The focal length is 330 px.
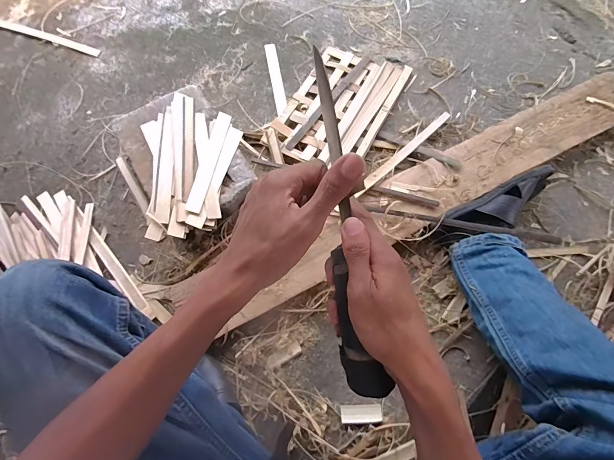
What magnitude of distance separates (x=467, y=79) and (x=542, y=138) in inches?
9.57

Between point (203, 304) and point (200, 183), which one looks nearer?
point (203, 304)

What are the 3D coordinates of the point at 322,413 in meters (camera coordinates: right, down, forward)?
(0.028, 0.332, 0.610)

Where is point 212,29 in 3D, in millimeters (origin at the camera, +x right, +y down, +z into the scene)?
(-254, -541, 895)

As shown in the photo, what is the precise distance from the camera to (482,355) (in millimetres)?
649

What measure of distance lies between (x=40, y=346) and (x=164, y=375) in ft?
0.43

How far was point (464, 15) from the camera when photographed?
0.90 metres

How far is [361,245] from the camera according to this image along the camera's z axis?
0.901 ft

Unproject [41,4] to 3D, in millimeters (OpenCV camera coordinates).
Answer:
(-717, -610, 903)

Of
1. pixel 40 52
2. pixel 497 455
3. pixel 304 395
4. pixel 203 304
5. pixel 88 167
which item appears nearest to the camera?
pixel 203 304

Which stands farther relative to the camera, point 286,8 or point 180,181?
point 286,8

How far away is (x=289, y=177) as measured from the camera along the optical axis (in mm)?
272

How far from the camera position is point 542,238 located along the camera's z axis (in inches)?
25.05

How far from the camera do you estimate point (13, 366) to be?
30.1 centimetres

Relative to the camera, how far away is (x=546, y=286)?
0.55m

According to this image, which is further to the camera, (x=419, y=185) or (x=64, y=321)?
(x=419, y=185)

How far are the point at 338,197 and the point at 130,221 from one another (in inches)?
25.28

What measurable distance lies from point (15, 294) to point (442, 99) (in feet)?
2.86

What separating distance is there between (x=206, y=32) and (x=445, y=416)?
1000 millimetres

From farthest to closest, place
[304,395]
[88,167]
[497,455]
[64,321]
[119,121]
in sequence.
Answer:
[88,167] > [119,121] > [304,395] > [497,455] > [64,321]

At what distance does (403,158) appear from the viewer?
2.395 ft

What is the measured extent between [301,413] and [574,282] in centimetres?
60.5

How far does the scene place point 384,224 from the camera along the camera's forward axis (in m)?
0.67
